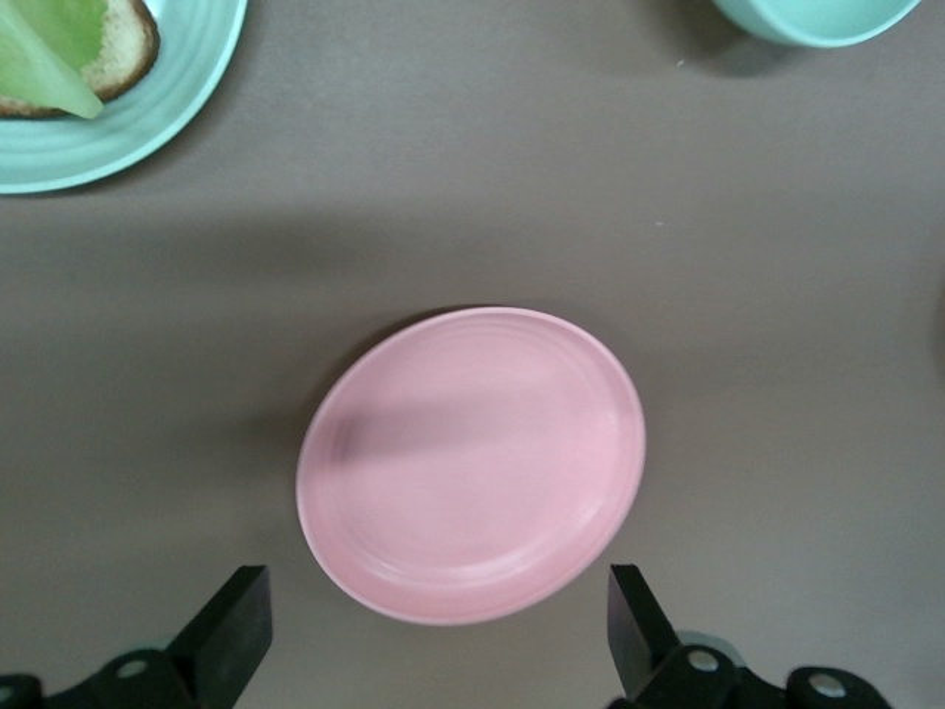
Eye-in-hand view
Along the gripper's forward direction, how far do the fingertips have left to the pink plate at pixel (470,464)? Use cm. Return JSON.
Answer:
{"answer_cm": 17.5}
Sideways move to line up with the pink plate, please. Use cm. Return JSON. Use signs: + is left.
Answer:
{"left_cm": -0.6}
